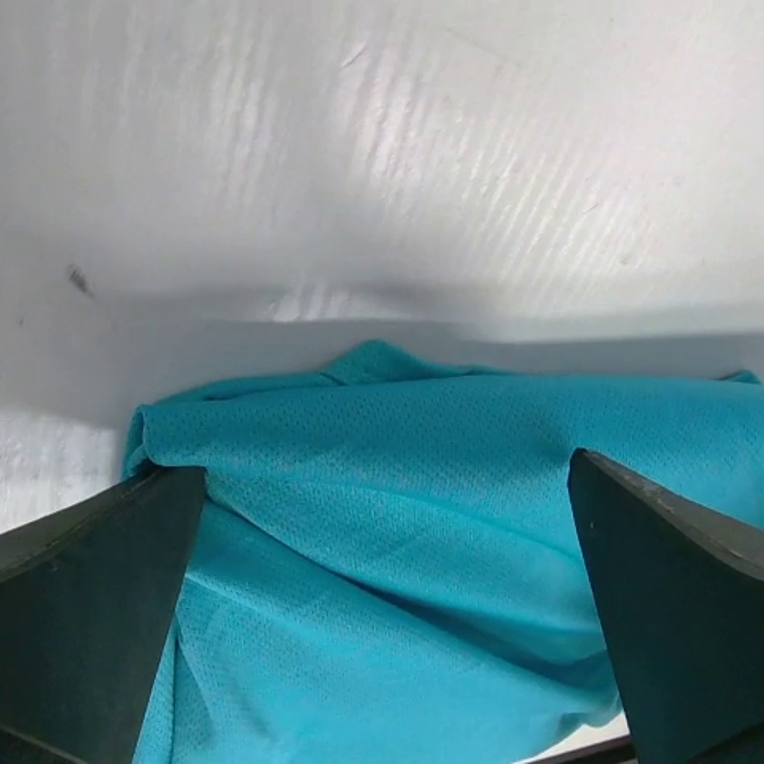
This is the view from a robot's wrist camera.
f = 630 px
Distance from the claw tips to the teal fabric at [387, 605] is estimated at 0.043 meters.
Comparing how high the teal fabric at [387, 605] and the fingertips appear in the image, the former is lower.
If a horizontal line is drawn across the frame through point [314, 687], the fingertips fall above it.
